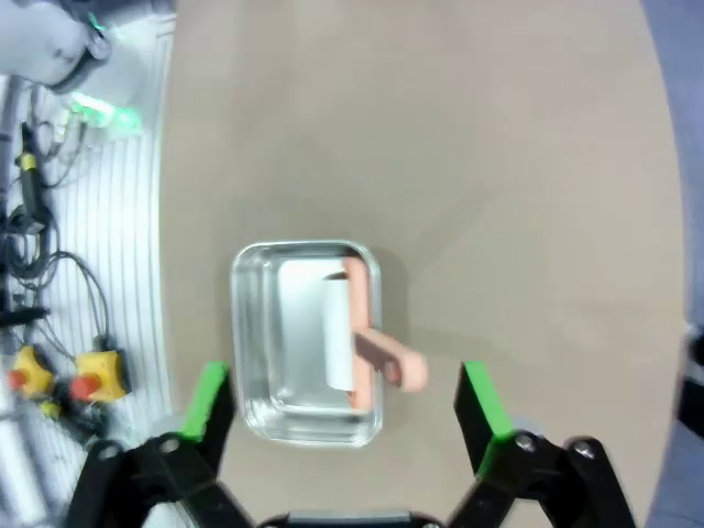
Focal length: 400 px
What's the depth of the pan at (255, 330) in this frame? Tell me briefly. Depth: 38.5 cm.
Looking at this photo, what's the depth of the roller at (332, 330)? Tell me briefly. It's about 34.8 cm away.
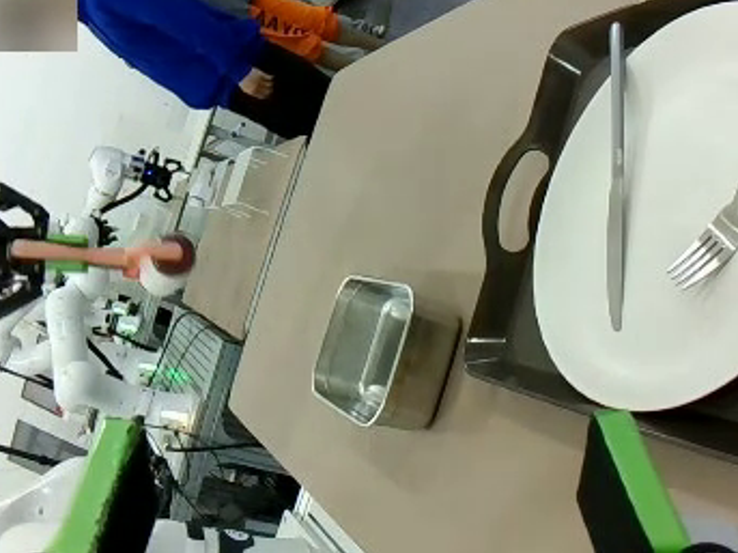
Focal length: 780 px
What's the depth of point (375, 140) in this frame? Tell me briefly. Depth: 101.0 cm.
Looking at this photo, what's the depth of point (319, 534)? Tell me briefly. It's about 112.6 cm away.
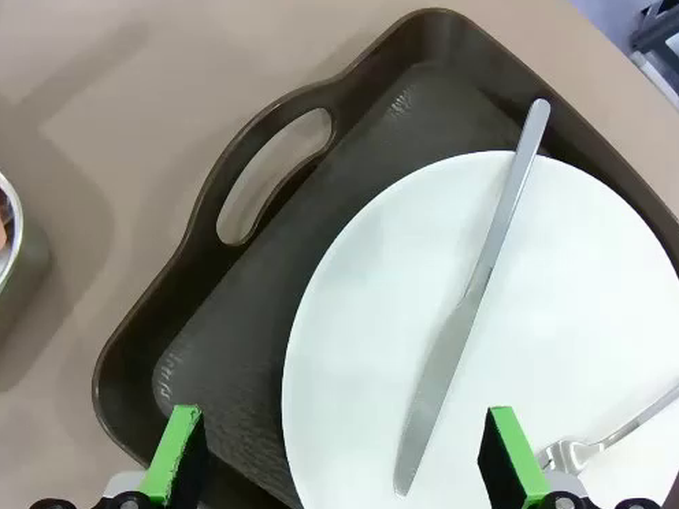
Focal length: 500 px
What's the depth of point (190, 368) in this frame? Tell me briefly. Depth: 22.9 cm.
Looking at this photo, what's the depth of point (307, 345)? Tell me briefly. It's about 22.1 cm away.
